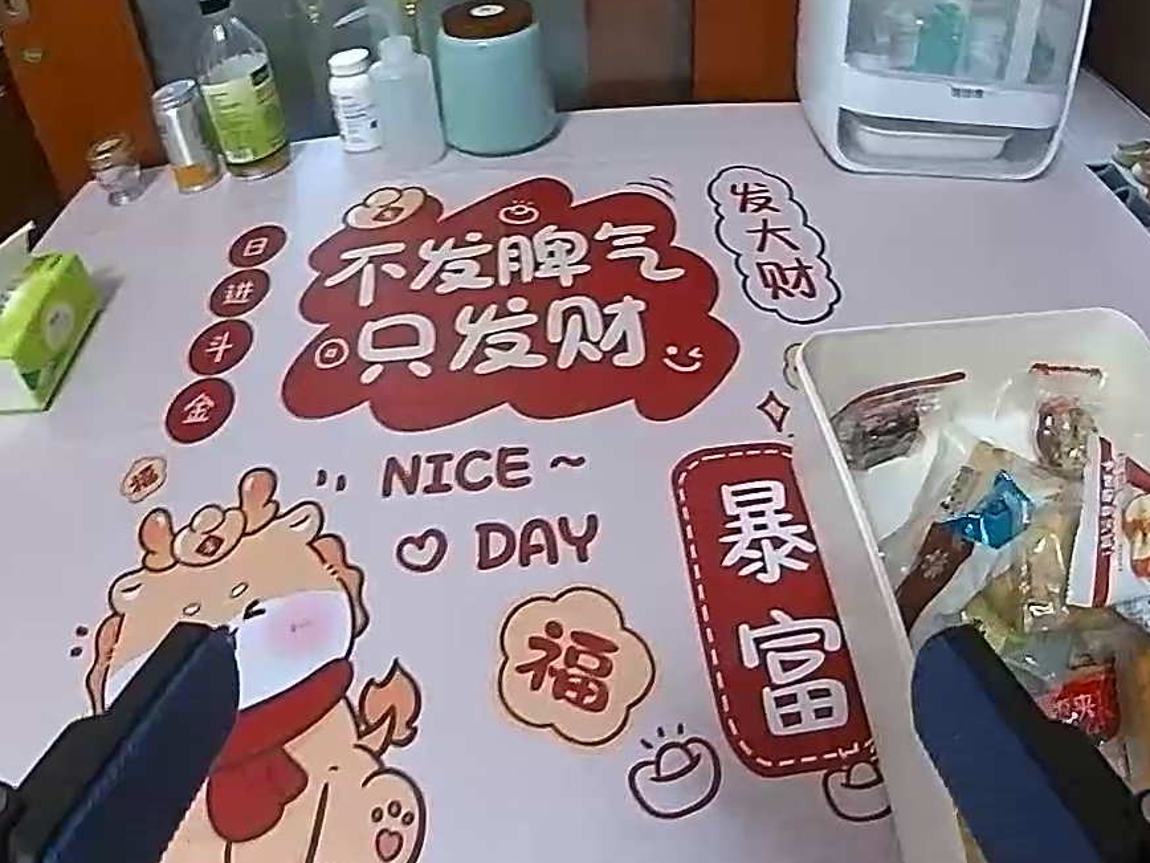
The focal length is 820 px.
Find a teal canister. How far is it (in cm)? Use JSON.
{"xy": [496, 82], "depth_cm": 69.7}
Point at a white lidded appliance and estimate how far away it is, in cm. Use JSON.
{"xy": [950, 23], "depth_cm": 60.5}
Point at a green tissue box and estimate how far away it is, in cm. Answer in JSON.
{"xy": [23, 334], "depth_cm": 52.3}
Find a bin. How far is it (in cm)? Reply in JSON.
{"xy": [865, 566], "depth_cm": 34.2}
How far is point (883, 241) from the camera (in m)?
0.63
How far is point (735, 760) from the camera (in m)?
0.36
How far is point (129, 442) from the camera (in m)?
0.52
